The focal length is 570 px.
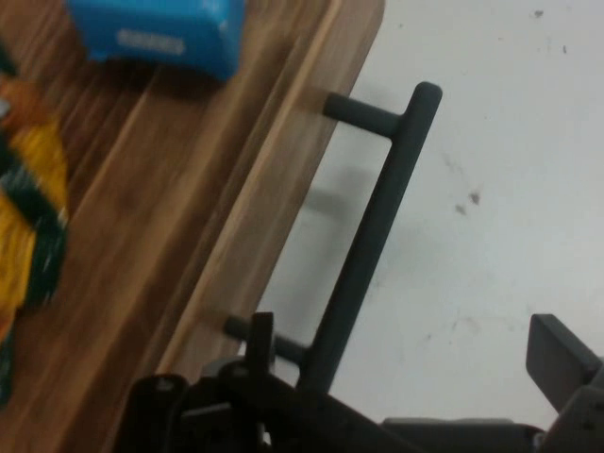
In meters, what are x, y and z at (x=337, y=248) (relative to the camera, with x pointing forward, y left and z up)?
(0.348, -0.021, -0.014)

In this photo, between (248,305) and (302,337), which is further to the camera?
(302,337)

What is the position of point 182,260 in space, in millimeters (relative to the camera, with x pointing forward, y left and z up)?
(206, 43, -13)

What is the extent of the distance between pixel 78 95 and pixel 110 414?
123mm

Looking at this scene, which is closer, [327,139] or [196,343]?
[196,343]

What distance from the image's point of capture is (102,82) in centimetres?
23.0

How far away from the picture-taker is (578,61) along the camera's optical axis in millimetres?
382

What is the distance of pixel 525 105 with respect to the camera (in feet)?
1.225

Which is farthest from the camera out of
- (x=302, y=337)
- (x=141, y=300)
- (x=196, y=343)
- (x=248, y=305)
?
(x=302, y=337)

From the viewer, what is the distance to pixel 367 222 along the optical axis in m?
0.274

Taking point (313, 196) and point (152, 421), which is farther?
point (313, 196)

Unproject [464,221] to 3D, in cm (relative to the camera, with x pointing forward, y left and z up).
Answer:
(34.9, -9.9, 0.3)

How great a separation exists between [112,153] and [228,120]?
4.6cm

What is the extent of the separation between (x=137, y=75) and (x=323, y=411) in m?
0.170

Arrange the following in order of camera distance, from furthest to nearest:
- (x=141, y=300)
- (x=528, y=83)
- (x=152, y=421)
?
(x=528, y=83), (x=141, y=300), (x=152, y=421)

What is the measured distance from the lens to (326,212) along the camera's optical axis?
0.356 meters

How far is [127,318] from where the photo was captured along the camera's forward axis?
20.1 centimetres

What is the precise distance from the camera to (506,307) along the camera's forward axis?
331 mm

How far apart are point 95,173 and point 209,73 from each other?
5.8 cm

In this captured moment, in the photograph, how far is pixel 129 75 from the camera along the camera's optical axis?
230 mm

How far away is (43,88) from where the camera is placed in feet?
0.758

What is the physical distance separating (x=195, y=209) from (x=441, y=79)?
0.770 feet

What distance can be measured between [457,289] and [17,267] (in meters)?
0.236
